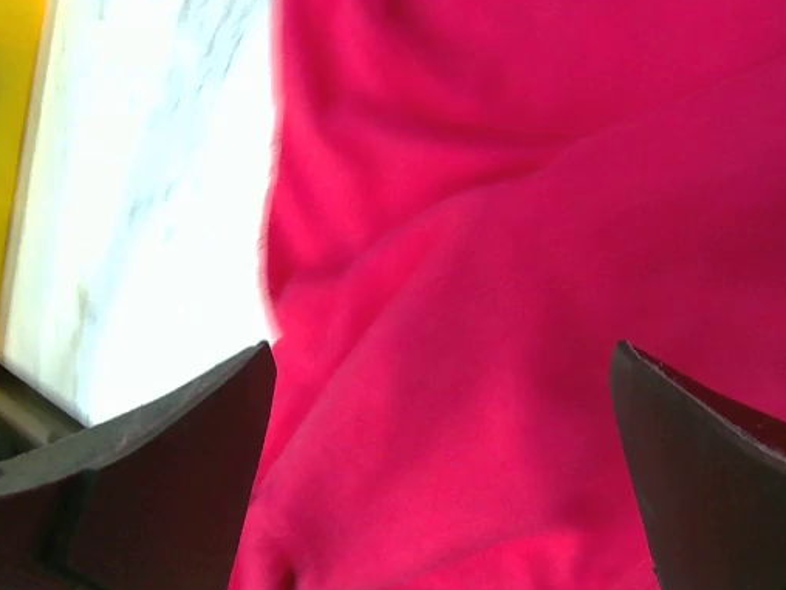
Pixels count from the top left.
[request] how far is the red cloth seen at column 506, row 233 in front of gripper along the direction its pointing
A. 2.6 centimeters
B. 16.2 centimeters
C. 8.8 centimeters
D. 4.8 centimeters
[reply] D
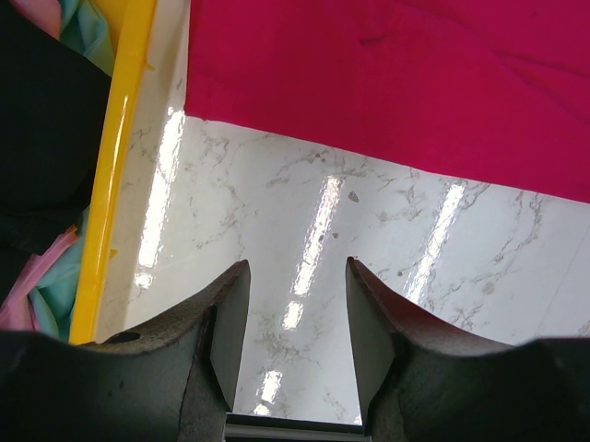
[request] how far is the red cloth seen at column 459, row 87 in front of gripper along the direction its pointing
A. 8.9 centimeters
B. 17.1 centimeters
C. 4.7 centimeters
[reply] B
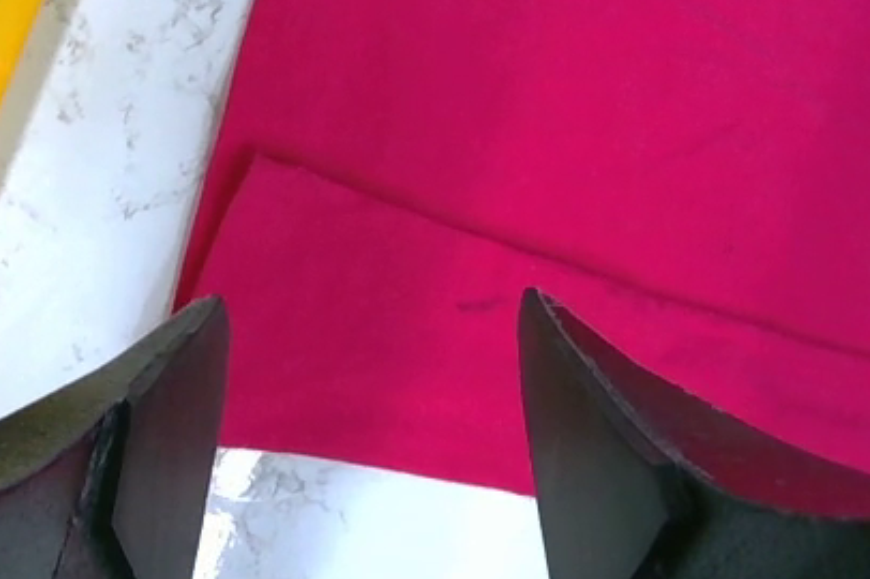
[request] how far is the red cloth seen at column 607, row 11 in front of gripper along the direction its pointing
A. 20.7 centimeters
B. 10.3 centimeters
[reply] A
